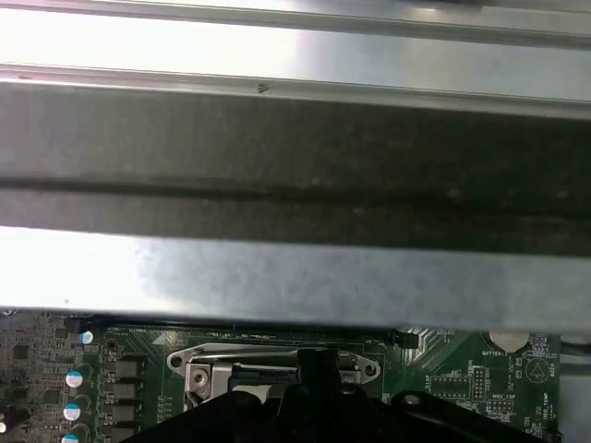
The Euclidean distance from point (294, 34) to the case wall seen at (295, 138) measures 207 millimetres.
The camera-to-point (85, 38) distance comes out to 205 millimetres.
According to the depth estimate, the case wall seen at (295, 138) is 29 millimetres from the camera.
